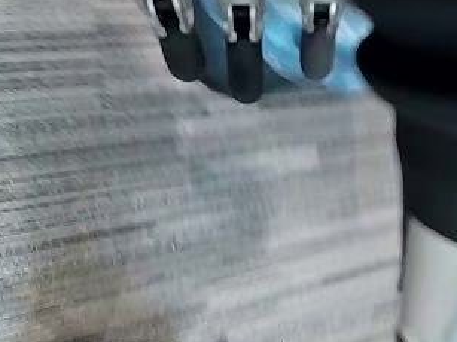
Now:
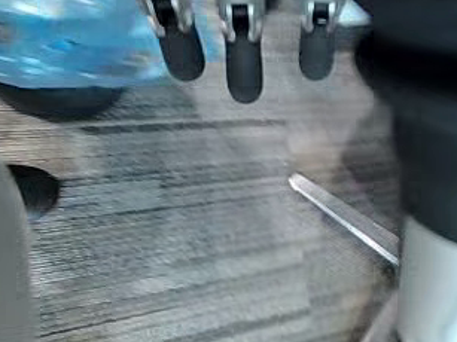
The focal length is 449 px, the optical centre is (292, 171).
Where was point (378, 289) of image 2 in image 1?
out of view
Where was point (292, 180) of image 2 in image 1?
hidden
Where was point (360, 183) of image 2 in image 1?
out of view
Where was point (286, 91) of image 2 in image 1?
hidden
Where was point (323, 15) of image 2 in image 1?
on the gripper
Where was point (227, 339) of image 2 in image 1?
[372, 272]
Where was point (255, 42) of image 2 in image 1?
on the gripper
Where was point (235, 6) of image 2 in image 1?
on the gripper
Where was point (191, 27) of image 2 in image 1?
on the gripper
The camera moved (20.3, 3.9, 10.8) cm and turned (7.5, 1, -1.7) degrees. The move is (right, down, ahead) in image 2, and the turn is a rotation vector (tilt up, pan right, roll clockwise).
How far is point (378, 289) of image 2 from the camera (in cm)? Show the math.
In image 1: out of view, so can't triangulate
Depth by eye ≈ 73.2 cm
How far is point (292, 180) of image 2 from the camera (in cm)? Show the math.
In image 1: hidden, so can't triangulate
Depth by eye ≈ 67.8 cm
